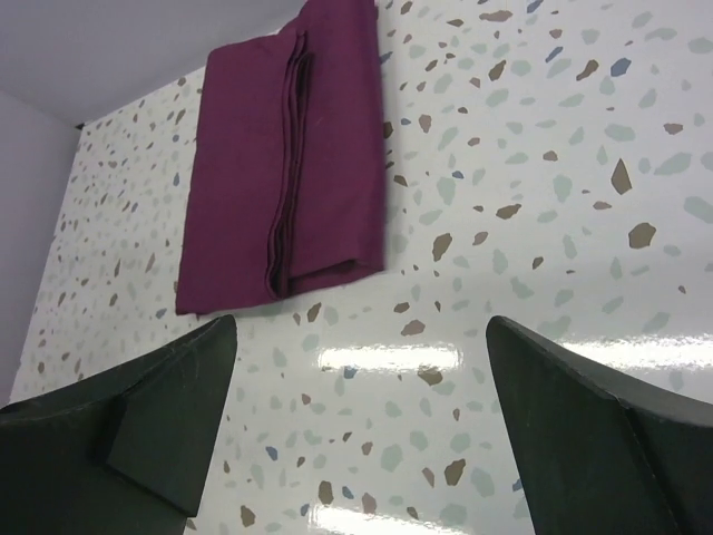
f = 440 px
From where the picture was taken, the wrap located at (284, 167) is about 43 centimeters away.
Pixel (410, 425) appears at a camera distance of 33 centimeters.
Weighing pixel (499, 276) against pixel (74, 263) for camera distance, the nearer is pixel (499, 276).
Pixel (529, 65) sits 36 centimeters from the camera.
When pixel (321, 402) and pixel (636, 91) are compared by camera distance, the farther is pixel (321, 402).
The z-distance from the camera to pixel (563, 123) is 33 centimeters.
